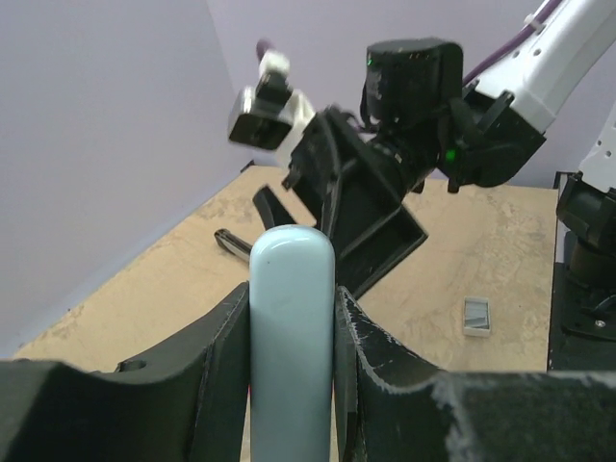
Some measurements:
sensor-to-surface at 334,89 distance ... 81.3 centimetres
depth gap the surface at 150,105 vs the surface at 397,145 ... 45.8 centimetres
depth at the surface at 110,115 ... 68.8 centimetres
far object the surface at 456,347 vs the surface at 95,340 ... the surface at 95,340
distance from camera to the surface at 535,398 ... 3.2 centimetres
